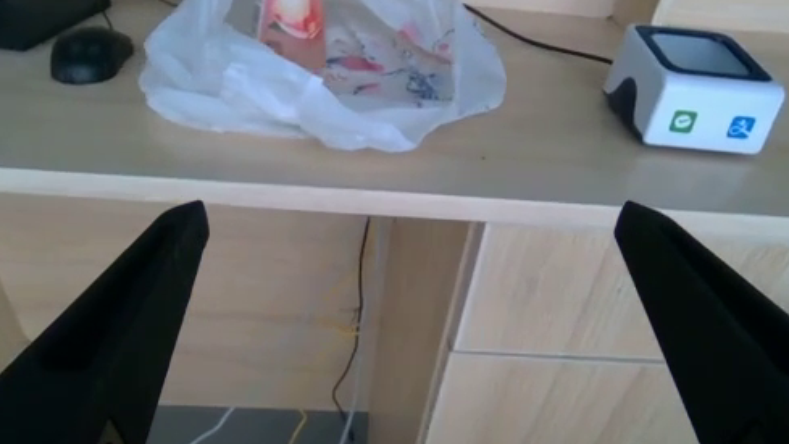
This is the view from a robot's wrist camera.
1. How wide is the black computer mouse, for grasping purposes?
A gripper closing on the black computer mouse needs an opening of about 6.5 cm.
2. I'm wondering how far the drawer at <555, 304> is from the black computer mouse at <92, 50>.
Between the black computer mouse at <92, 50> and the drawer at <555, 304>, the distance is 43.9 cm.
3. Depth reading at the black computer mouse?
The z-distance from the camera to the black computer mouse is 45.0 cm.
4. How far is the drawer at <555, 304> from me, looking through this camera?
The image puts the drawer at <555, 304> at a depth of 42.0 cm.
